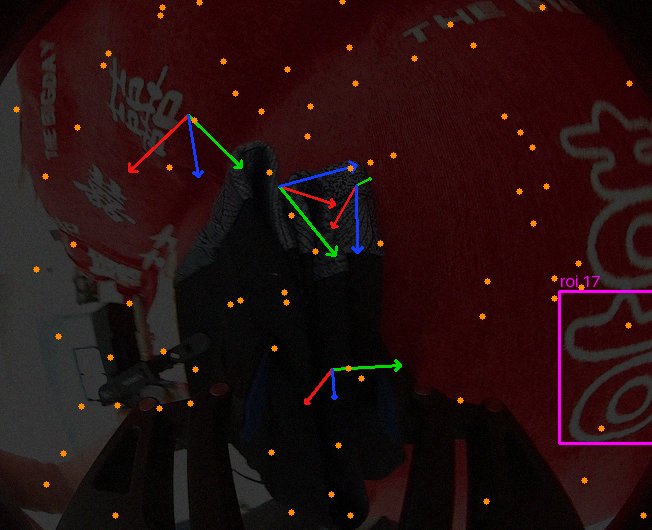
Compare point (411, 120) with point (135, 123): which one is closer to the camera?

point (411, 120)

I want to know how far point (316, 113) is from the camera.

roughly 7.6 inches

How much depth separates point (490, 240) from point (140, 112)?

roughly 5.0 inches

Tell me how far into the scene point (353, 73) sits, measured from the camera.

roughly 6.2 inches

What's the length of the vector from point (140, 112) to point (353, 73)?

roughly 11.8 inches

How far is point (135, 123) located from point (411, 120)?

roughly 15.2 inches

